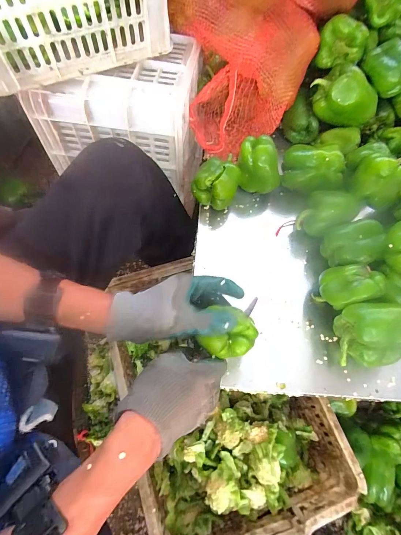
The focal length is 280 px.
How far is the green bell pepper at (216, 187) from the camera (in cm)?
51.7
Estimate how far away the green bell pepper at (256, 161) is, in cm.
52.4
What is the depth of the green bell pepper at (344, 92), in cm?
54.9
